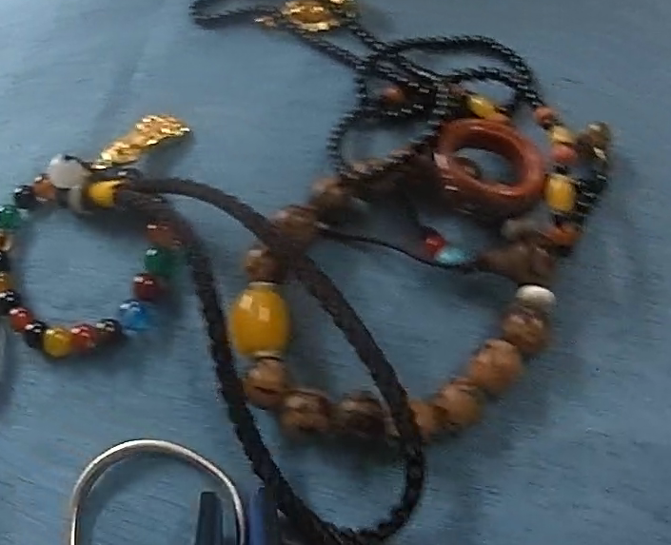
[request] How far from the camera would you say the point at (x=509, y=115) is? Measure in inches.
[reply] 6.0
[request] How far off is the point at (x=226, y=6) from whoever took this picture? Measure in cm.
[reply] 19.4
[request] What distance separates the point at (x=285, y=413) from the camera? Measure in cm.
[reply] 12.2
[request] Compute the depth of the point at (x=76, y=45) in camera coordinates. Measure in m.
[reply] 0.201
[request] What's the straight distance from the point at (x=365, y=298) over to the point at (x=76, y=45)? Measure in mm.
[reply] 156
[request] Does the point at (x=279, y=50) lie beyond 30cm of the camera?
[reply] no
